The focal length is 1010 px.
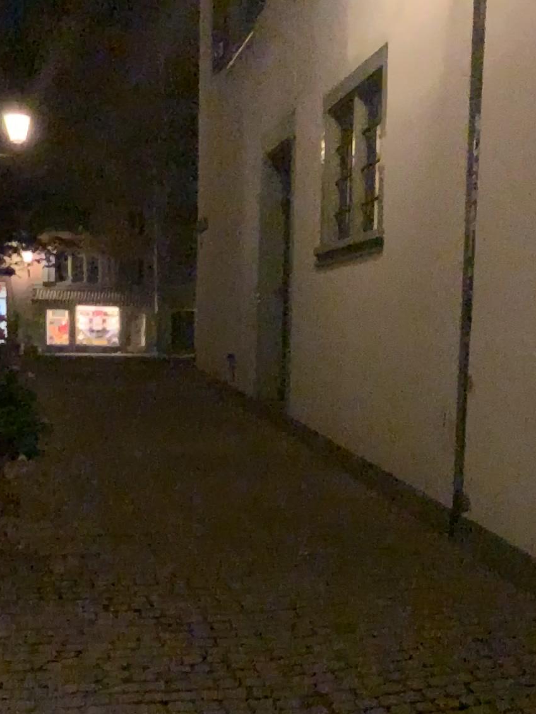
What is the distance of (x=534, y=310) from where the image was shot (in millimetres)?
4886

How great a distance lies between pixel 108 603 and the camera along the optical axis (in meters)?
4.77

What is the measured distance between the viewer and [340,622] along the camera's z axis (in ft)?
15.0

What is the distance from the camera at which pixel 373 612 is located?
4.68m

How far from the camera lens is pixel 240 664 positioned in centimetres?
409

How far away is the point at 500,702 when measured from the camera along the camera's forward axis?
3.65 metres

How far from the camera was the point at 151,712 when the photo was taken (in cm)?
359

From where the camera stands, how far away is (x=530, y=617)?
4.50 meters
